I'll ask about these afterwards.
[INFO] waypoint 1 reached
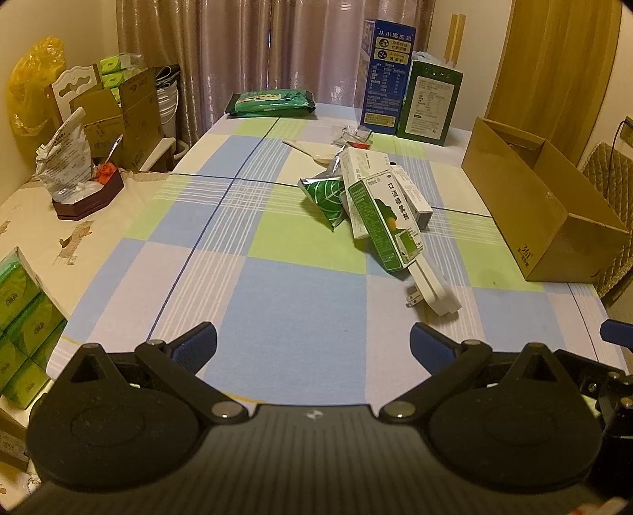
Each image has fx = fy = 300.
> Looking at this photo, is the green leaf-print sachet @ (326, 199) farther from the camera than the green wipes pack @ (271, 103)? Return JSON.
{"value": false}
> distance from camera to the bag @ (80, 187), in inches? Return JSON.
{"value_in": 30.4}
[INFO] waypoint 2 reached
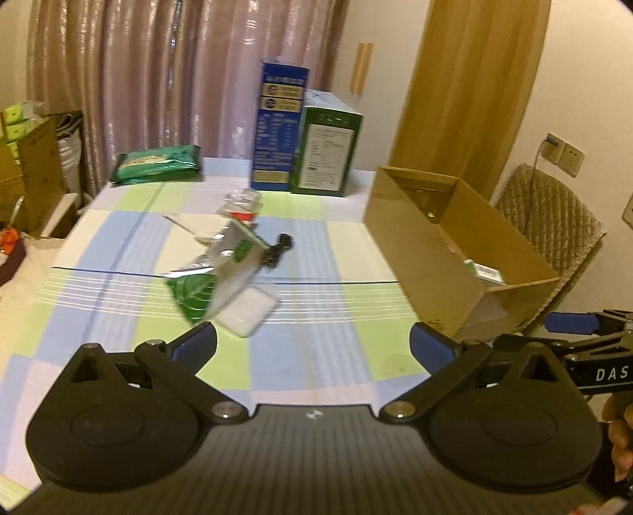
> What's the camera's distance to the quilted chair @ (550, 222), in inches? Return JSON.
{"value_in": 27.5}
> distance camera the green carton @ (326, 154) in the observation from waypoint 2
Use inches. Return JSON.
{"value_in": 24.1}
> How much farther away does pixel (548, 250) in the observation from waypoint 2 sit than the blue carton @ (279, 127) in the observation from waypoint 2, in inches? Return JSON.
{"value_in": 5.5}
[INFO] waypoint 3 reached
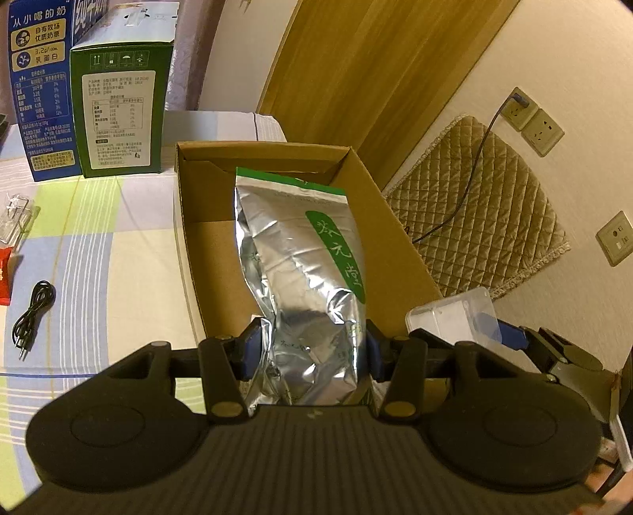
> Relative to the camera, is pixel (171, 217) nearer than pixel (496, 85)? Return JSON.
{"value": true}
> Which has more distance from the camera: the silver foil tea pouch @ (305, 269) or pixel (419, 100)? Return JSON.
{"value": "pixel (419, 100)"}
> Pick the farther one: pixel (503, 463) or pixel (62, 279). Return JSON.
{"value": "pixel (62, 279)"}
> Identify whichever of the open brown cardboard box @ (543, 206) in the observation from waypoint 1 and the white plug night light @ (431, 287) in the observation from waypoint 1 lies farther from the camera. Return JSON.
{"value": "open brown cardboard box"}
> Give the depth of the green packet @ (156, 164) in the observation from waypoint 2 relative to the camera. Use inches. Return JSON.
{"value_in": 22.8}
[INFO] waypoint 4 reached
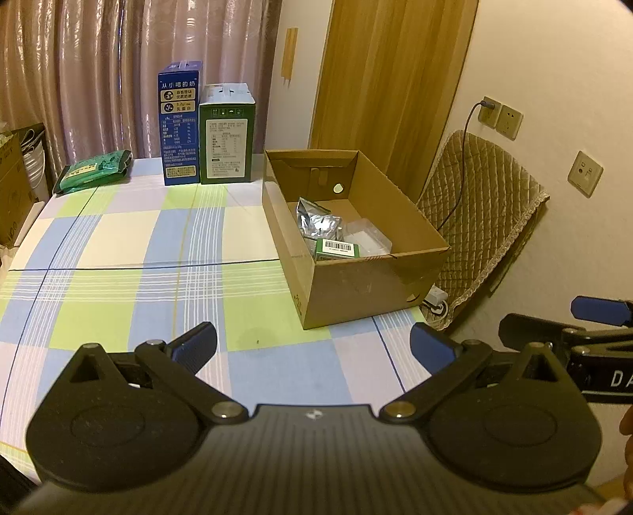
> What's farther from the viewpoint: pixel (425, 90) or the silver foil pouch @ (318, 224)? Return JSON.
{"value": "pixel (425, 90)"}
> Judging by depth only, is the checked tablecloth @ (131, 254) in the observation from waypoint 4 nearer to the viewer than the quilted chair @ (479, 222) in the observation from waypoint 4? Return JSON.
{"value": true}
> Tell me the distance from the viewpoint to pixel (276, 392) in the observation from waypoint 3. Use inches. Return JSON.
{"value_in": 4.8}
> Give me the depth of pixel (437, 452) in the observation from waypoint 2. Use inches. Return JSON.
{"value_in": 1.8}
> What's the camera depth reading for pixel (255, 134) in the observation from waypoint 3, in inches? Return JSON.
{"value_in": 20.3}
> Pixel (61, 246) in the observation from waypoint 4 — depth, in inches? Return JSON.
{"value_in": 17.5}
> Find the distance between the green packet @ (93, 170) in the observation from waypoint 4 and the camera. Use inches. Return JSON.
{"value_in": 22.9}
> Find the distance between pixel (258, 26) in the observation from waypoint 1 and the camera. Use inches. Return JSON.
{"value_in": 47.0}
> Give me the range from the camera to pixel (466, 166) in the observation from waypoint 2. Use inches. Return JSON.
{"value_in": 35.8}
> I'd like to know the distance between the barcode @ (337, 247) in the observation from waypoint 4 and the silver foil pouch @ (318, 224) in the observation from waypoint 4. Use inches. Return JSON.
{"value_in": 5.0}
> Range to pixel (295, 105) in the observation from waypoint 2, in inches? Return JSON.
{"value_in": 21.1}
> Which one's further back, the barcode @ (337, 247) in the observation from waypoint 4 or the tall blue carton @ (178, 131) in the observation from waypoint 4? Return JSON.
{"value": "tall blue carton"}
